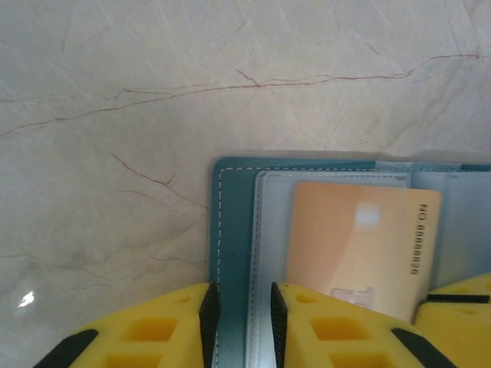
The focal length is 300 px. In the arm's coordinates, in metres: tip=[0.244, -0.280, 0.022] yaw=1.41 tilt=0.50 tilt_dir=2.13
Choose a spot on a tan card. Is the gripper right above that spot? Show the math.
Tan card: pixel (362, 239)
Going straight down, the gripper lands at: (241, 296)
Offset right in the picture ≈ 0.040 m
Offset up in the picture ≈ 0.016 m
Picture right, in the arm's axes = (cos(yaw), sin(yaw)) = (cos(1.41), sin(1.41)) = (0.160, 0.987)
Picture up, in the arm's axes = (-sin(yaw), cos(yaw)) = (-0.987, 0.160)
Move = offset right × picture right + offset up × picture up = 0.040 × (0.160, 0.987) + 0.016 × (-0.987, 0.160) = (-0.009, 0.042) m
Target = tip + move = (0.244, -0.280) + (-0.009, 0.042) = (0.235, -0.238) m
Distance to move = √((-0.009)² + 0.042²) = 0.043 m
Lined up (within 0.02 m)? 0.043 ≥ 0.02, so no
